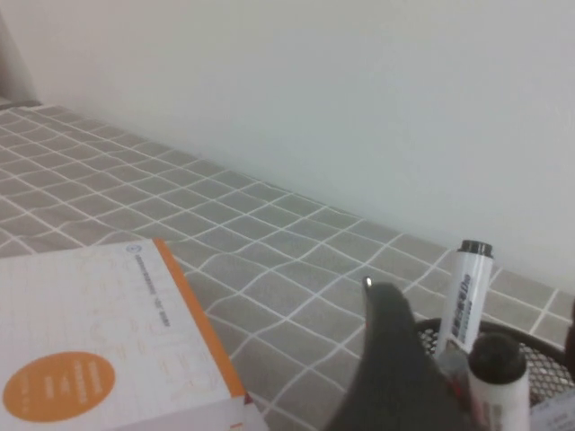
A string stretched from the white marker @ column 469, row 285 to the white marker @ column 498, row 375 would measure 3 inches.
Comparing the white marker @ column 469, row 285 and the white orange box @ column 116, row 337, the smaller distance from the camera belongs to the white marker.
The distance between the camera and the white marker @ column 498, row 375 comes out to 6 inches.
